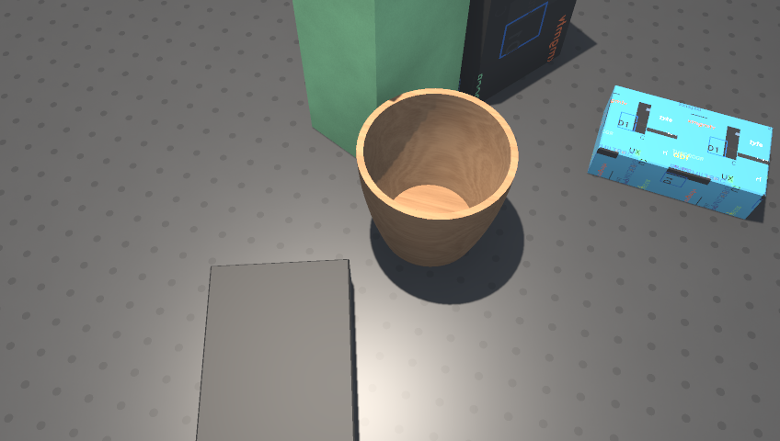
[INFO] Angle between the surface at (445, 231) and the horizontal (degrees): 86
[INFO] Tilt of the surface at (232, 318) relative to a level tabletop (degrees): 0
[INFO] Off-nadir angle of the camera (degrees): 30
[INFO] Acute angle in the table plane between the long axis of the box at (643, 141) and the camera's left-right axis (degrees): 21
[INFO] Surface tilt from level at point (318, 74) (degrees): 90
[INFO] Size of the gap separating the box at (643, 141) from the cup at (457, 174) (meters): 0.069
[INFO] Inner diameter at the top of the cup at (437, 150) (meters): 0.074
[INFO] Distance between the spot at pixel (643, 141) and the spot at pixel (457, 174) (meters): 0.111
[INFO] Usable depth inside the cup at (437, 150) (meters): 0.071
